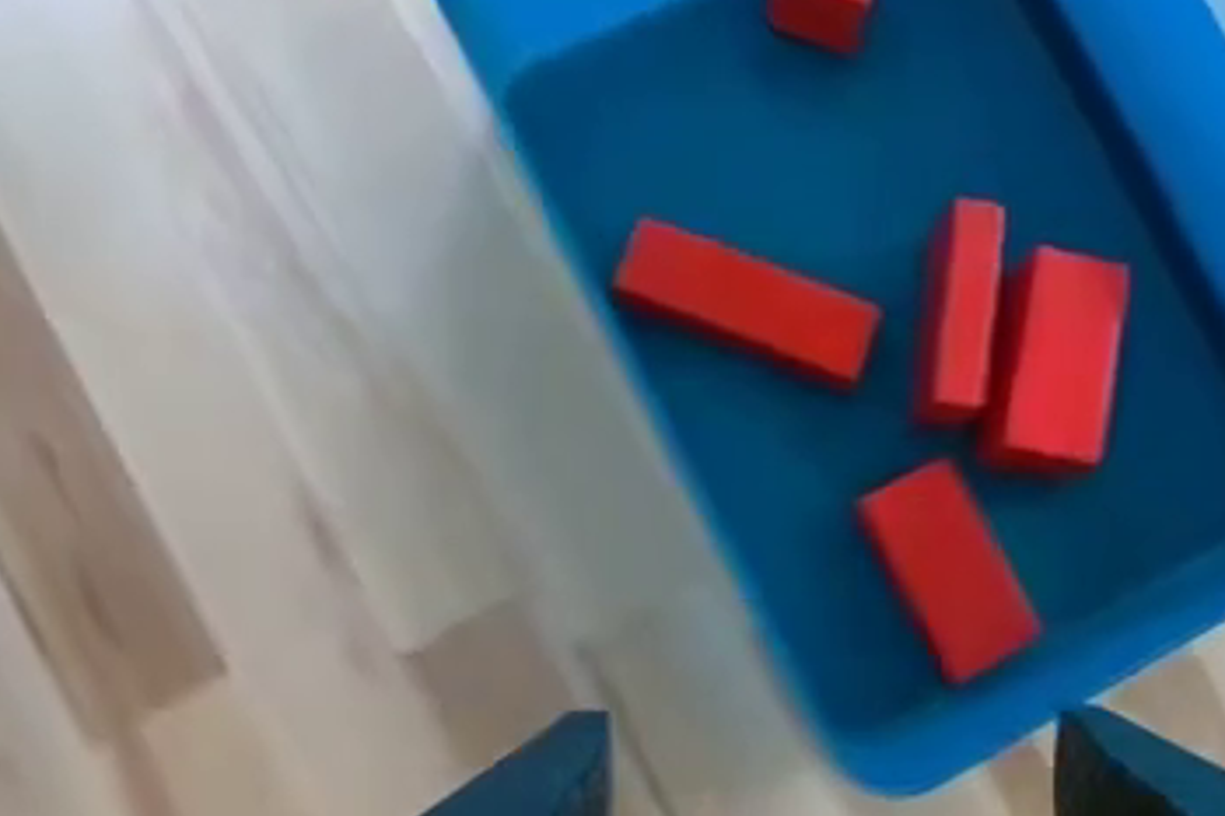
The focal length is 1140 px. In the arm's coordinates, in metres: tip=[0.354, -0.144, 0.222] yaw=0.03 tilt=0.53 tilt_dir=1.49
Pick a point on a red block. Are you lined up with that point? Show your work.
Red block: pixel (946, 562)
Where the gripper would land: (724, 750)
Offset right in the image ≈ 0.064 m
Offset up in the image ≈ 0.053 m
Image right, in the arm's axes = (cos(yaw), sin(yaw)) = (cos(0.03), sin(0.03)) = (1.000, 0.030)
Image up, in the arm's axes = (-sin(yaw), cos(yaw)) = (-0.030, 1.000)
Move = offset right × image right + offset up × image up = 0.064 × (1.000, 0.030) + 0.053 × (-0.030, 1.000) = (0.062, 0.055) m
New position = tip + move = (0.354, -0.144) + (0.062, 0.055) = (0.416, -0.089) m
Length of the move = √(0.062² + 0.055²) = 0.083 m
Lined up (within 0.02 m)? 0.083 ≥ 0.02, so no
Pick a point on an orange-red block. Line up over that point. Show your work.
Orange-red block: pixel (1041, 429)
Where the gripper would land: (724, 750)
Offset right in the image ≈ 0.090 m
Offset up in the image ≈ 0.091 m
Image right, in the arm's axes = (cos(yaw), sin(yaw)) = (cos(0.03), sin(0.03)) = (1.000, 0.030)
Image up, in the arm's axes = (-sin(yaw), cos(yaw)) = (-0.030, 1.000)
Move = offset right × image right + offset up × image up = 0.090 × (1.000, 0.030) + 0.091 × (-0.030, 1.000) = (0.087, 0.094) m
New position = tip + move = (0.354, -0.144) + (0.087, 0.094) = (0.441, -0.050) m
Length of the move = √(0.087² + 0.094²) = 0.128 m
Lined up already (within 0.02 m)? 0.128 ≥ 0.02, so no
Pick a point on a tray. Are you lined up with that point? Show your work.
Tray: pixel (1041, 89)
Where the gripper would land: (724, 750)
Offset right in the image ≈ 0.102 m
Offset up in the image ≈ 0.212 m
Image right, in the arm's axes = (cos(yaw), sin(yaw)) = (cos(0.03), sin(0.03)) = (1.000, 0.030)
Image up, in the arm's axes = (-sin(yaw), cos(yaw)) = (-0.030, 1.000)
Move = offset right × image right + offset up × image up = 0.102 × (1.000, 0.030) + 0.212 × (-0.030, 1.000) = (0.096, 0.215) m
New position = tip + move = (0.354, -0.144) + (0.096, 0.215) = (0.450, 0.071) m
Length of the move = √(0.096² + 0.215²) = 0.235 m
Lined up (within 0.02 m)? 0.235 ≥ 0.02, so no
